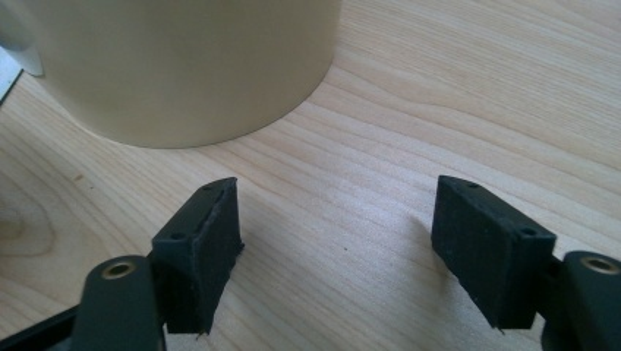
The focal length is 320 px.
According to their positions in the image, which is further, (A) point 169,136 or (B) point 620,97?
(B) point 620,97

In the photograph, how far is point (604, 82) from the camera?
0.143 meters

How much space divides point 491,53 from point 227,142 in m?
0.132

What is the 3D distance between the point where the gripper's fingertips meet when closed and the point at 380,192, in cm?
1.7

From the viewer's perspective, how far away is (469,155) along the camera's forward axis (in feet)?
0.404

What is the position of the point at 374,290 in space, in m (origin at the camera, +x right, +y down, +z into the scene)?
(0.020, 0.036, 0.098)

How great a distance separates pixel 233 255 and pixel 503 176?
0.331 ft

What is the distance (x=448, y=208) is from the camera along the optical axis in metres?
0.084

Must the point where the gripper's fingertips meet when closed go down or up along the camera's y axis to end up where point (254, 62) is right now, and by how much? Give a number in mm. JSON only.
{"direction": "up", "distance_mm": 43}

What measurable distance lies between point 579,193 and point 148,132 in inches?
6.23

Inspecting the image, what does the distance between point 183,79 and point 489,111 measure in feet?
0.397

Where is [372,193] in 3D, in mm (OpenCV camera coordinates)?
(23, 7, 115)

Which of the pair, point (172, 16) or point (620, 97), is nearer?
point (172, 16)

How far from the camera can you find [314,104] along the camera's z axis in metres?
0.136

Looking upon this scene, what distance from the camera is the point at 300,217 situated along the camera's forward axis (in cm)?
11.0

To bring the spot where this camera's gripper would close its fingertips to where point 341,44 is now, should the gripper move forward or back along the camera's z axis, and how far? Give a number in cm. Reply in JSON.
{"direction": "forward", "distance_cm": 4.4}

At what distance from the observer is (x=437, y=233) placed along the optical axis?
9.9cm

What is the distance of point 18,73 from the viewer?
146 mm

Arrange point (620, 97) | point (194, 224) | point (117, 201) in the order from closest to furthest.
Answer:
point (194, 224)
point (117, 201)
point (620, 97)

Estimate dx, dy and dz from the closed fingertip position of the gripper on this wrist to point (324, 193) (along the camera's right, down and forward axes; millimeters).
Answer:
(-4, 0, 3)

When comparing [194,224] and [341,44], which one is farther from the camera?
[341,44]

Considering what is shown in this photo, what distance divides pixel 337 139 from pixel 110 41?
0.262ft

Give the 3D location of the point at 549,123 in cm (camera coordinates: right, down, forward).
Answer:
(10.0, -2.1, 13.1)

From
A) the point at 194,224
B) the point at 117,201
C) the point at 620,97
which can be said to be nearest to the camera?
the point at 194,224

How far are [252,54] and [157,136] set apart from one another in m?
0.048

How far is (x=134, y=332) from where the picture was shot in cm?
4.5

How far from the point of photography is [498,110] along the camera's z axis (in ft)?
0.442
